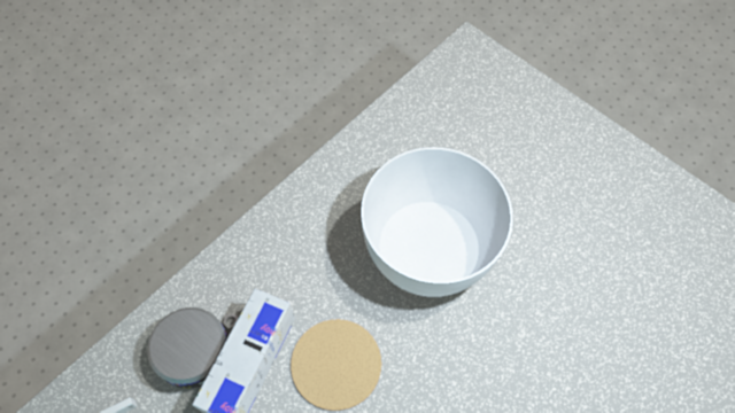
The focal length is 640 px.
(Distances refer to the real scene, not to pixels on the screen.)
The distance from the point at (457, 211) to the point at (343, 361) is 9 in.
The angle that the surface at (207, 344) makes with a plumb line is 90°.
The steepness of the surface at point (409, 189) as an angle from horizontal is 71°.
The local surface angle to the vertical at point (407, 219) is 90°.
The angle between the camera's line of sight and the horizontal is 63°.
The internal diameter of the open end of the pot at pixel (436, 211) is 6 in.
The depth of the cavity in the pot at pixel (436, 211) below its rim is 4 in.
